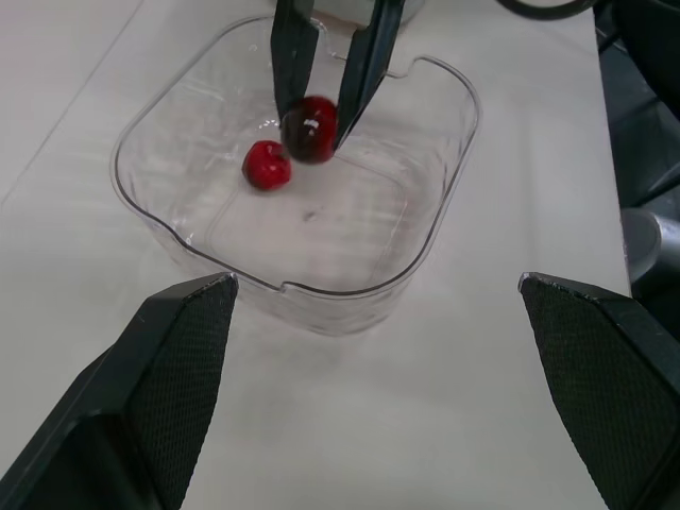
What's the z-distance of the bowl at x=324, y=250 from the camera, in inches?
About 10 in.
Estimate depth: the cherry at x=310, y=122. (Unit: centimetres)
18 cm.
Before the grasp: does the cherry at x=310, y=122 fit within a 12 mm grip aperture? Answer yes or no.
no
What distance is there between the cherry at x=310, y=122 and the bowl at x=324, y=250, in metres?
Around 0.09 m, point to point.
